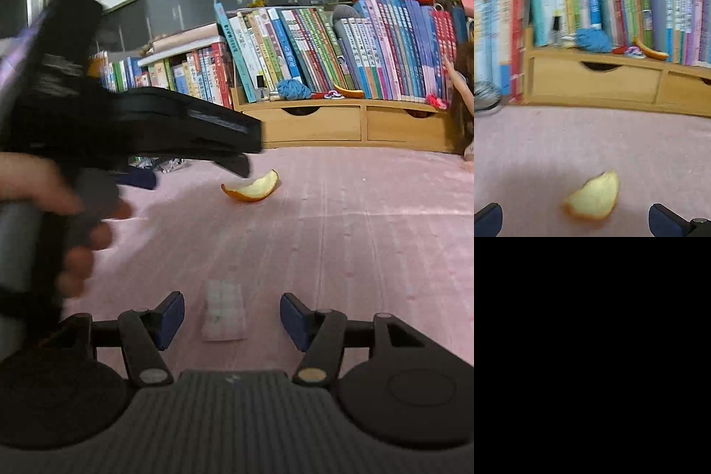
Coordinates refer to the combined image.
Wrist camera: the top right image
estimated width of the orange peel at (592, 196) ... 4 centimetres
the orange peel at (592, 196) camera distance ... 23 centimetres
